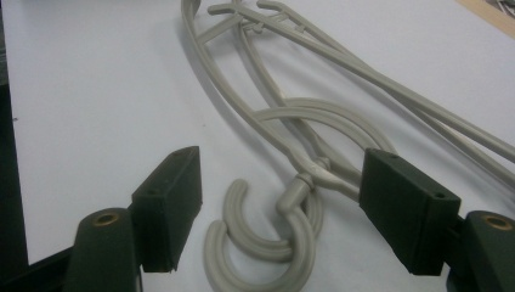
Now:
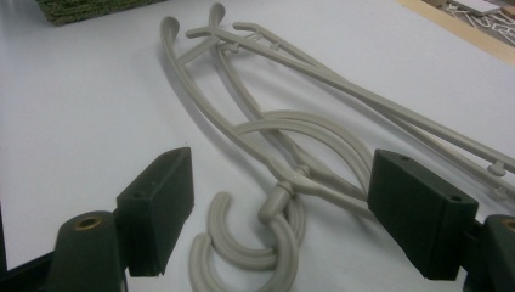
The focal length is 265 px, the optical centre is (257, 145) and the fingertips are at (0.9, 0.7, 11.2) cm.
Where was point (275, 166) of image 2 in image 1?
[295, 156]
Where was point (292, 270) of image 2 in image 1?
[308, 265]
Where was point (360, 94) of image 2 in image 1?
[382, 83]
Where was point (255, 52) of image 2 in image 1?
[279, 34]
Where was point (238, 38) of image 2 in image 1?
[262, 17]
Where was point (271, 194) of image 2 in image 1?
[290, 185]
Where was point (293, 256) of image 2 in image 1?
[309, 250]
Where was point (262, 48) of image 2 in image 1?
[288, 29]
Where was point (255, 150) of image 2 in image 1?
[276, 138]
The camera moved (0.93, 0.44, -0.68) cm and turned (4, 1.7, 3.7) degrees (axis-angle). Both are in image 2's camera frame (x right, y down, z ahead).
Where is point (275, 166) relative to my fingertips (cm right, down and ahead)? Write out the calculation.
Same point in image 1: (295, 156)
Lens distortion: small
Corrected for the turn = (295, 156) rotated by (-4, -1.7, -3.7) degrees = (288, 172)
Disparity in x = 288 - 275 = 13 px
Pixels from centre = 288 - 257 = 31 px
Depth = (focal length * move right - pixels from centre * move ahead) / disparity = (265 * 0.93 - 31 * (-0.68)) / 13 = (246.45 - (-21.08)) / 13 = 267.53 / 13 = 20.6 cm
Right of the camera = (x - centre x) * depth / focal length = (275 - 257) * 20.6 / 265 = 1.4 cm
Down from the camera = (y - centre y) * depth / focal length = (166 - 145) * 20.6 / 265 = 1.6 cm
Offset = (right, down, depth) - fingertips = (1.4, 1.6, 20.6) - (0.9, 0.7, 11.2) = (0.5, 0.9, 9.4) cm
Between the fingers? no
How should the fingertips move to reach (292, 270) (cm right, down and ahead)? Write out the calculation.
Same point in image 1: (308, 265)
Lens distortion: small
Corrected for the turn = (308, 265) rotated by (-4, -1.7, -3.7) degrees = (310, 284)
Disparity in x = 310 - 292 = 18 px
Pixels from centre = 310 - 257 = 53 px
Depth = (focal length * move right - pixels from centre * move ahead) / disparity = (265 * 0.93 - 53 * (-0.68)) / 18 = (246.45 - (-36.04)) / 18 = 282.49 / 18 = 15.7 cm
Right of the camera = (x - centre x) * depth / focal length = (292 - 257) * 15.7 / 265 = 2.1 cm
Down from the camera = (y - centre y) * depth / focal length = (270 - 145) * 15.7 / 265 = 7.4 cm
Offset = (right, down, depth) - fingertips = (2.1, 7.4, 15.7) - (0.9, 0.7, 11.2) = (1.2, 6.7, 4.5) cm
Between the fingers? no
